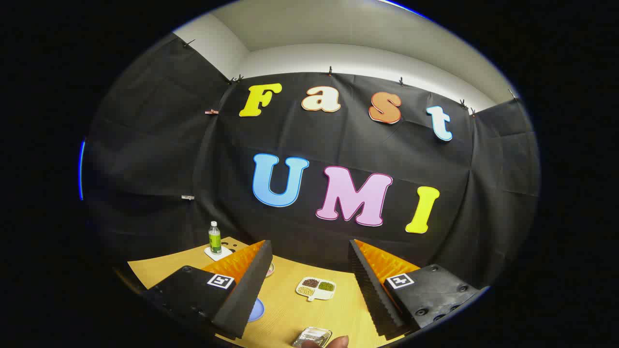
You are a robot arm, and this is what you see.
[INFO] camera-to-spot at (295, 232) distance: 33.5 in
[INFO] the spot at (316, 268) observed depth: 29.2 in
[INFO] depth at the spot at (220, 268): 3.2 in
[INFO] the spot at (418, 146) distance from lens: 28.9 in
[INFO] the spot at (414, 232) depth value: 28.3 in
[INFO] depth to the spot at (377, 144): 30.8 in
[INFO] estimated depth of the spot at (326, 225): 32.2 in
